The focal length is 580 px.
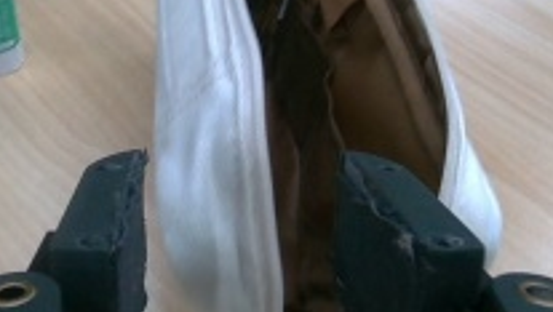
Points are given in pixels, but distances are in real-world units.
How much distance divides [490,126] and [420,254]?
0.271 metres

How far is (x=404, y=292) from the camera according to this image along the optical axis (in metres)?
0.076

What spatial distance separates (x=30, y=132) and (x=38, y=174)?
0.091 ft

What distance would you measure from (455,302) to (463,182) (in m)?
0.078

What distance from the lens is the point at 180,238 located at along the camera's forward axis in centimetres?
13.6

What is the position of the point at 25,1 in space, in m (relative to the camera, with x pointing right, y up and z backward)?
(-0.152, 0.094, -0.334)

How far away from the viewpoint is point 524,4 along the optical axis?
42.5 cm

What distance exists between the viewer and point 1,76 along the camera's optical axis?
0.943 ft

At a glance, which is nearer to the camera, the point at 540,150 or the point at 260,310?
the point at 260,310

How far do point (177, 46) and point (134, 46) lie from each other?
0.569ft

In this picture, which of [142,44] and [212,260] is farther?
[142,44]

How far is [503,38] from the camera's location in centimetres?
39.0

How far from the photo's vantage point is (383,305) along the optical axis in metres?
0.083

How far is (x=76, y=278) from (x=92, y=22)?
29.0cm

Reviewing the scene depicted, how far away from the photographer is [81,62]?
304 millimetres

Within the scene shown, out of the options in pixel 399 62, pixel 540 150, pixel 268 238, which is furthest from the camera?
pixel 540 150

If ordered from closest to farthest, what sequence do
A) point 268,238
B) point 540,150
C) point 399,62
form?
1. point 268,238
2. point 399,62
3. point 540,150

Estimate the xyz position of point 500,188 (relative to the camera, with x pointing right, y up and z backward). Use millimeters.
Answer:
(106, -16, -296)

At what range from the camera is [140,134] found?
277mm

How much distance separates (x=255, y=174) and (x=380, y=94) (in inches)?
3.05

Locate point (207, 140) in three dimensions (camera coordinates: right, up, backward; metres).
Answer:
(-0.017, 0.004, -0.135)

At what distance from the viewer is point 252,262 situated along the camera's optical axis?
0.135 m
